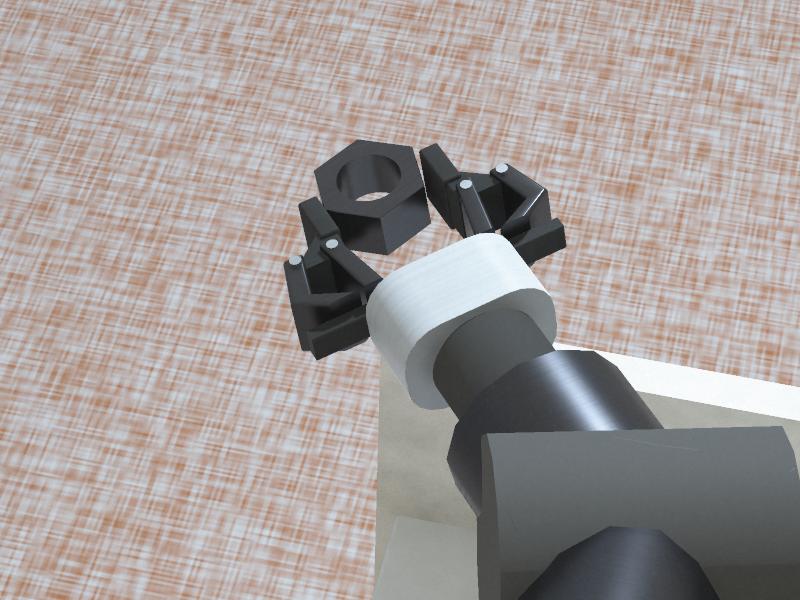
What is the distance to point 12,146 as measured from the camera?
7.921 ft

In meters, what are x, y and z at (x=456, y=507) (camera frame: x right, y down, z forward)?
(0.027, 0.100, 1.311)

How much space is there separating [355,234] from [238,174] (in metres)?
1.389

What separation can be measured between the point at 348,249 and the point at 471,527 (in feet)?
1.174

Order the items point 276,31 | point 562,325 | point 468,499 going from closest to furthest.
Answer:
1. point 468,499
2. point 562,325
3. point 276,31

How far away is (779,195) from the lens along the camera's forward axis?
2.394 metres

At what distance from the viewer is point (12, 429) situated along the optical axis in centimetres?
218.6

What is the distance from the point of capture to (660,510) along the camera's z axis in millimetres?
855

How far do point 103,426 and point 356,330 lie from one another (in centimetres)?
123.4

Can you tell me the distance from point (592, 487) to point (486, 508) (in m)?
0.048

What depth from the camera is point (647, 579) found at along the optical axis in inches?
32.65

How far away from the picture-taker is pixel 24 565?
6.860 feet

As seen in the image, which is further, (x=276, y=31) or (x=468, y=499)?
(x=276, y=31)

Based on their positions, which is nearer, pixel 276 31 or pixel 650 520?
pixel 650 520

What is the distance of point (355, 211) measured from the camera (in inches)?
39.69

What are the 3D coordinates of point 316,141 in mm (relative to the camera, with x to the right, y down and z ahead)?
(-75, -142, 2428)

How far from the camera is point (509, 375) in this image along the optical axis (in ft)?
2.996

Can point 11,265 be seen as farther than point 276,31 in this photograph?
No

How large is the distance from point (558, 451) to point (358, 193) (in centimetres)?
20.2

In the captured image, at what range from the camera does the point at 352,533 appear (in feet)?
6.956

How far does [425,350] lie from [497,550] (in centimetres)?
11.8

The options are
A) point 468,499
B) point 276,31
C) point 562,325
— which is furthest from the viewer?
point 276,31

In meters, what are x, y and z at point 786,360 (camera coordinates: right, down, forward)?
(0.322, 0.050, 2.258)
